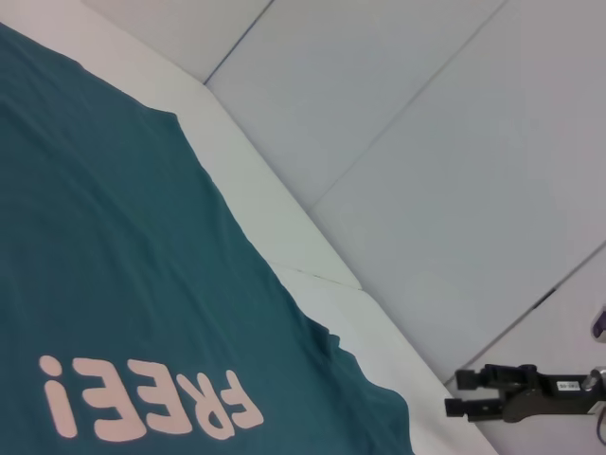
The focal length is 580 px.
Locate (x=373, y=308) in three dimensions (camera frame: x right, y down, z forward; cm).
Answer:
(11.6, 11.8, 87.7)

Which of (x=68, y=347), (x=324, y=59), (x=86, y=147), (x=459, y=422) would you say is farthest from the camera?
(x=324, y=59)

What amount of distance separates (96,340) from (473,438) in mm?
580

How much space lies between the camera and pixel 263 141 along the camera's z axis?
1.092 m

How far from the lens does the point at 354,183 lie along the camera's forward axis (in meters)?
0.980

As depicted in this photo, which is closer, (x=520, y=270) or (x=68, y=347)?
(x=68, y=347)

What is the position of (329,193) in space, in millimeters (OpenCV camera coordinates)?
(56, -65, 1003)

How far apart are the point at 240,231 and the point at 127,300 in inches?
10.76

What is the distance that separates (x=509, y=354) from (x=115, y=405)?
0.641 meters

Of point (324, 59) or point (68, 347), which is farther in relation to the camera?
point (324, 59)

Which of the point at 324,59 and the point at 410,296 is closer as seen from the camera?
the point at 410,296

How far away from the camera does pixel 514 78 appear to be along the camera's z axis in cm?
85.4

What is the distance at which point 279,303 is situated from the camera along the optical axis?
592 millimetres

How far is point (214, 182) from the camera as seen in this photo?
747mm

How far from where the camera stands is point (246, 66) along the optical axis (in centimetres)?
113.1

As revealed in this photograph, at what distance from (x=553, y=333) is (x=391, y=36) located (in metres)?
0.530

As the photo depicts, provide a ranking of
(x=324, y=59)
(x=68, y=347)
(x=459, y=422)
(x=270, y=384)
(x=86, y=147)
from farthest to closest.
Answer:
(x=324, y=59) → (x=459, y=422) → (x=86, y=147) → (x=270, y=384) → (x=68, y=347)

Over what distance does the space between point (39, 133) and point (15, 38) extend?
0.174 meters

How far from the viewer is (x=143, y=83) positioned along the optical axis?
2.776ft

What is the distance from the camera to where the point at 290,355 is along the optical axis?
523mm

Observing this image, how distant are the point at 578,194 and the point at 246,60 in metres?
0.653

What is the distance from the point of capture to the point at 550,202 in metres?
0.815

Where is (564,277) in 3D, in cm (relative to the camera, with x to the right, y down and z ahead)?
(36.6, 6.3, 79.6)
